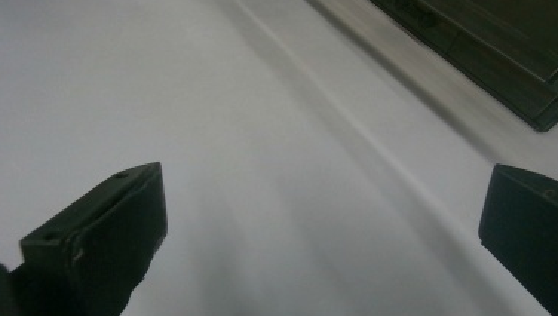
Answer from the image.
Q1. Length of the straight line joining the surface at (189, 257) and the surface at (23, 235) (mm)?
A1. 75

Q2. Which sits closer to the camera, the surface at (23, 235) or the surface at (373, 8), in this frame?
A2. surface at (23, 235)

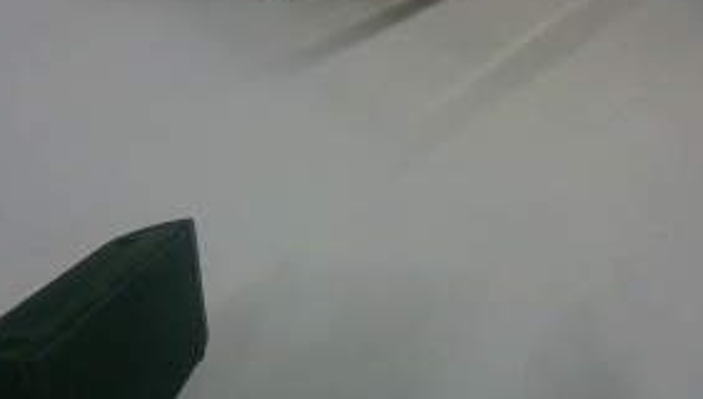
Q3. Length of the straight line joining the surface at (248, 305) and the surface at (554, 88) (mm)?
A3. 155

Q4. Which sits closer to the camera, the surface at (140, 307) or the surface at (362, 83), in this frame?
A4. surface at (140, 307)

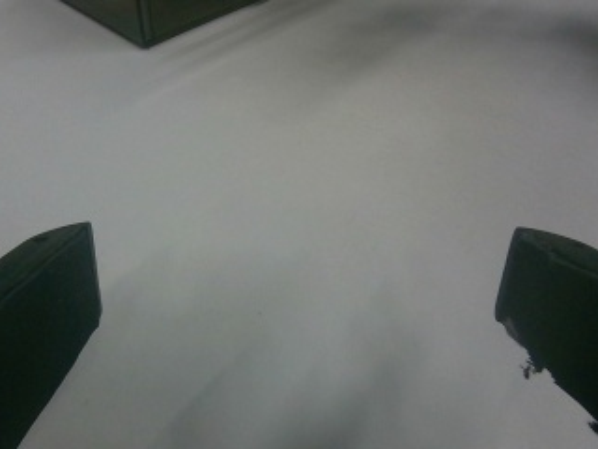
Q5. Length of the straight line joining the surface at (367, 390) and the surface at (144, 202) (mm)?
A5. 116

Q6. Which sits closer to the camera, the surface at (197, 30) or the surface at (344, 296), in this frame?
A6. surface at (344, 296)

